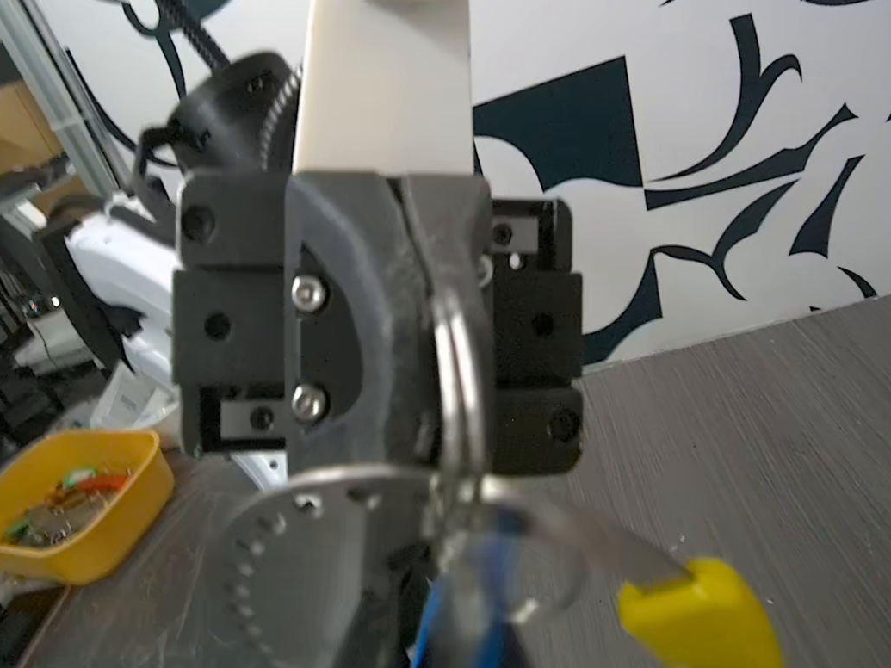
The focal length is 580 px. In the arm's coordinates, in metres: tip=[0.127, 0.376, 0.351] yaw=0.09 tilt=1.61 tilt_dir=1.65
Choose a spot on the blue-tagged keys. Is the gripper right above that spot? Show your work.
Blue-tagged keys: at (489, 660)
Going straight down, the gripper lands: below the image
Gap right in the image ≈ 0.012 m
Gap up in the image ≈ -0.020 m, ignoring height (the point only appears above the landing spot because of the viewpoint)
Image right, in the arm's axes = (cos(yaw), sin(yaw)) = (cos(0.09), sin(0.09)) = (0.996, 0.090)
Image up, in the arm's axes = (-sin(yaw), cos(yaw)) = (-0.090, 0.996)
Move = gap right × image right + gap up × image up = 0.012 × (0.996, 0.090) + (-0.020) × (-0.090, 0.996) = (0.014, -0.019) m
New position = tip + move = (0.127, 0.376) + (0.014, -0.019) = (0.141, 0.357) m
Distance to move = √(0.014² + (-0.019)²) = 0.024 m
Lined up (within 0.02 m)? 0.024 ≥ 0.02, so no
